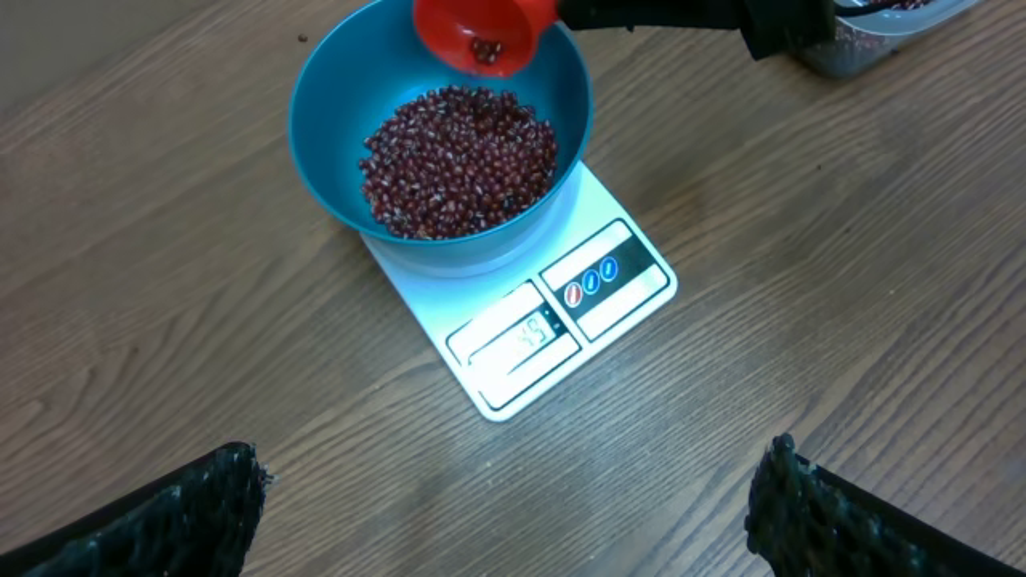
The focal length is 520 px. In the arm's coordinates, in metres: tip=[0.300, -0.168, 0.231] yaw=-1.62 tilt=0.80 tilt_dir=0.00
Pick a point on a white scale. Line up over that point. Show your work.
White scale: pixel (521, 313)
Where the gripper would land: (531, 474)
Gap right in the picture ≈ -0.006 m
Gap up in the picture ≈ 0.096 m
Picture right, in the arm's axes = (cos(yaw), sin(yaw)) = (cos(-1.62), sin(-1.62)) = (-0.049, -0.999)
Picture up, in the arm's axes = (-sin(yaw), cos(yaw)) = (0.999, -0.049)
Move = gap right * picture right + gap up * picture up = -0.006 * (-0.049, -0.999) + 0.096 * (0.999, -0.049) = (0.096, 0.001) m
Target = tip + move = (0.300, -0.168) + (0.096, 0.001) = (0.396, -0.167) m
Length of the move = sqrt(0.096^2 + 0.001^2) = 0.096 m
Lined up before the move (within 0.02 m)? 0.096 >= 0.02, so no
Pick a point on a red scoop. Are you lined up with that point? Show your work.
Red scoop: pixel (507, 23)
Where the gripper would land: (531, 474)
Gap right in the picture ≈ -0.010 m
Gap up in the picture ≈ 0.220 m
Picture right, in the arm's axes = (cos(yaw), sin(yaw)) = (cos(-1.62), sin(-1.62)) = (-0.049, -0.999)
Picture up, in the arm's axes = (-sin(yaw), cos(yaw)) = (0.999, -0.049)
Move = gap right * picture right + gap up * picture up = -0.010 * (-0.049, -0.999) + 0.220 * (0.999, -0.049) = (0.220, -0.001) m
Target = tip + move = (0.300, -0.168) + (0.220, -0.001) = (0.520, -0.169) m
Length of the move = sqrt(0.220^2 + (-0.001)^2) = 0.220 m
Lined up (within 0.02 m)? 0.220 >= 0.02, so no
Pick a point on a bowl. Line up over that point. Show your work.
Bowl: pixel (372, 69)
Where the gripper would land: (531, 474)
Gap right in the picture ≈ -0.099 m
Gap up in the picture ≈ 0.241 m
Picture right, in the arm's axes = (cos(yaw), sin(yaw)) = (cos(-1.62), sin(-1.62)) = (-0.049, -0.999)
Picture up, in the arm's axes = (-sin(yaw), cos(yaw)) = (0.999, -0.049)
Move = gap right * picture right + gap up * picture up = -0.099 * (-0.049, -0.999) + 0.241 * (0.999, -0.049) = (0.246, 0.087) m
Target = tip + move = (0.300, -0.168) + (0.246, 0.087) = (0.546, -0.081) m
Length of the move = sqrt(0.246^2 + 0.087^2) = 0.261 m
Lined up before the move (within 0.02 m)? 0.261 >= 0.02, so no
